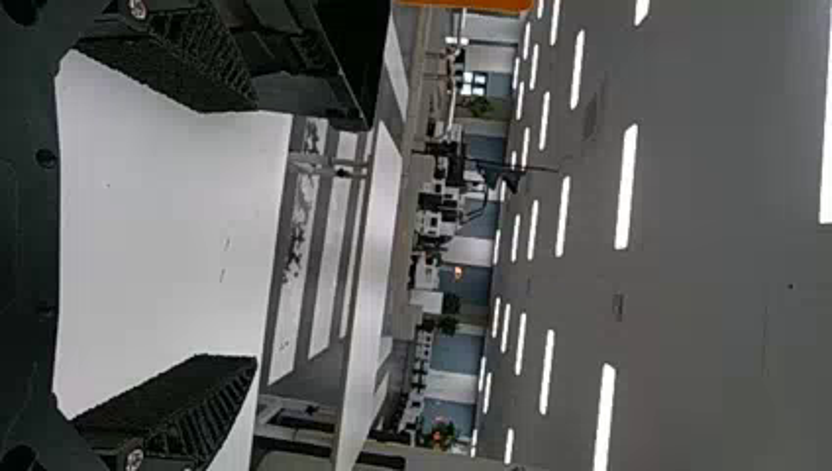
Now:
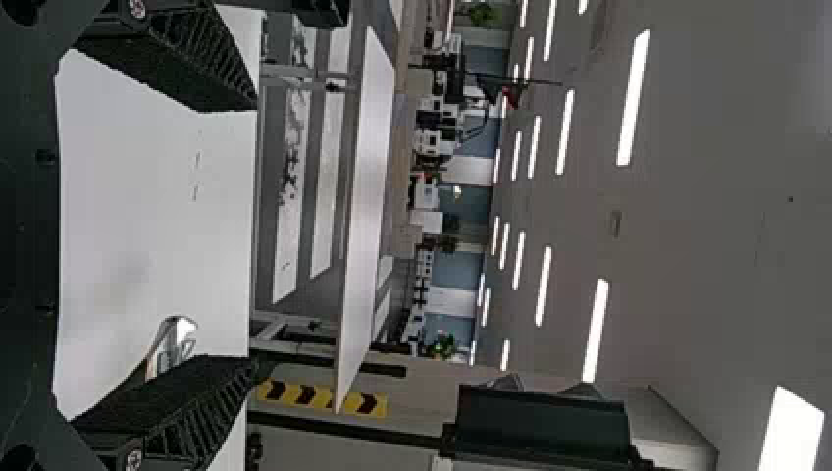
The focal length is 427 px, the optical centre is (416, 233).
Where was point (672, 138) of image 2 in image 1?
[667, 223]
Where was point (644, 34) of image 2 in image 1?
[633, 128]
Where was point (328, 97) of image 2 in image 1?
[336, 181]
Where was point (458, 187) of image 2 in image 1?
[458, 267]
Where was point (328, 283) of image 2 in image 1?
[328, 363]
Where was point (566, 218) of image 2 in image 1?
[567, 301]
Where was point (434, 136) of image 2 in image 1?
[435, 217]
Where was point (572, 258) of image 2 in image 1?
[575, 342]
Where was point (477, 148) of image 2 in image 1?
[477, 229]
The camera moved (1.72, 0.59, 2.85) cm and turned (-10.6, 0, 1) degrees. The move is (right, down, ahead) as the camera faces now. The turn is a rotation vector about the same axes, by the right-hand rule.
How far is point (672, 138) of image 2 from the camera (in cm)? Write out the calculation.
In image 1: (667, 223)
Lens distortion: small
Without the rotation = (667, 223) rotated by (10.6, 0, -1) degrees = (672, 138)
Shift in x = 672 - 672 = 0 px, too small to triangulate
Depth ≈ 333.6 cm
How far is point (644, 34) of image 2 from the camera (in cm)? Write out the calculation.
In image 1: (633, 128)
Lens distortion: small
Without the rotation = (633, 128) rotated by (10.6, 0, -1) degrees = (645, 35)
Shift in x = 645 - 644 = 1 px, too small to triangulate
Depth ≈ 399.1 cm
